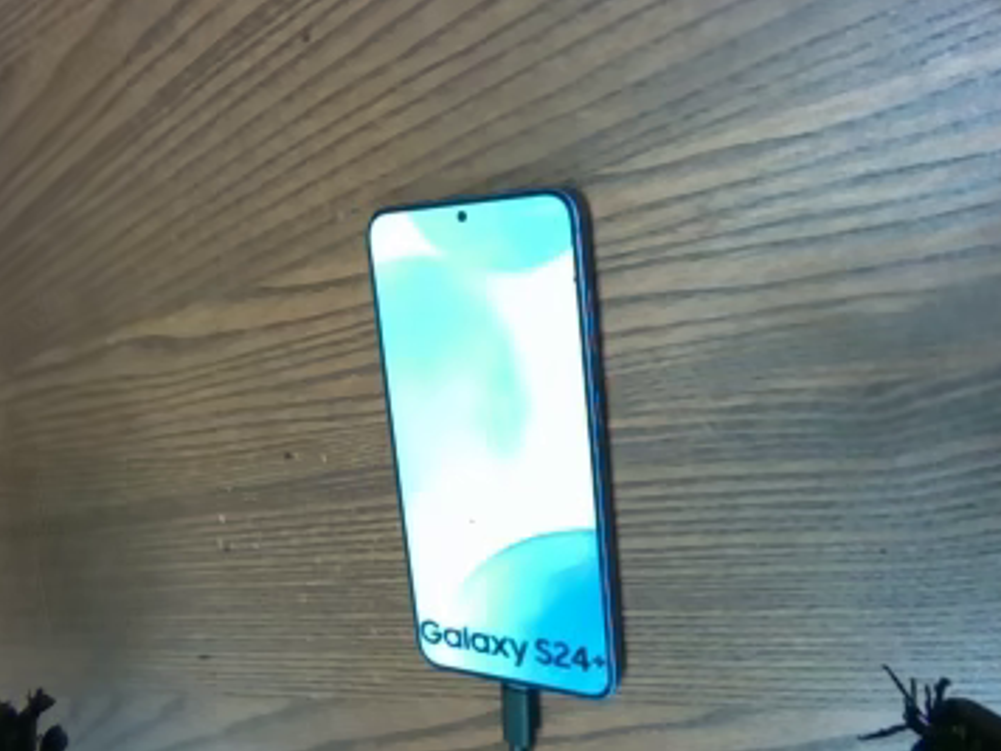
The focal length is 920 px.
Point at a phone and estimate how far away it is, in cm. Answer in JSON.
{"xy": [476, 260], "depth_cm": 27.6}
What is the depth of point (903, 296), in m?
0.226
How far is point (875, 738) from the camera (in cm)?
25.5
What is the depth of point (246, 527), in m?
0.366
